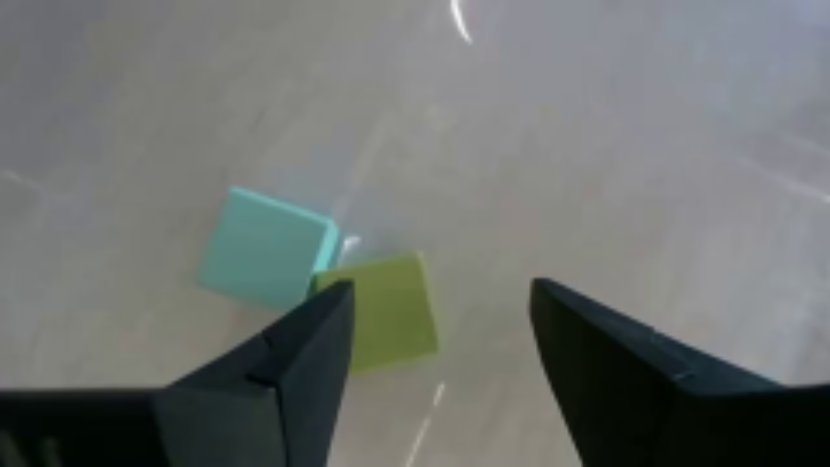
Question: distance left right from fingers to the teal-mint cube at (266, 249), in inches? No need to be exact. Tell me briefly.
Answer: My estimate is 2 inches to the left.

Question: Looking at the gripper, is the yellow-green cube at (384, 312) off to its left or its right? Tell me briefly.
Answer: Left for the yellow-green cube at (384, 312).

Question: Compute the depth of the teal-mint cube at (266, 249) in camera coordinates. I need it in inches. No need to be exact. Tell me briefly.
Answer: Roughly 5 inches from the viewpoint.

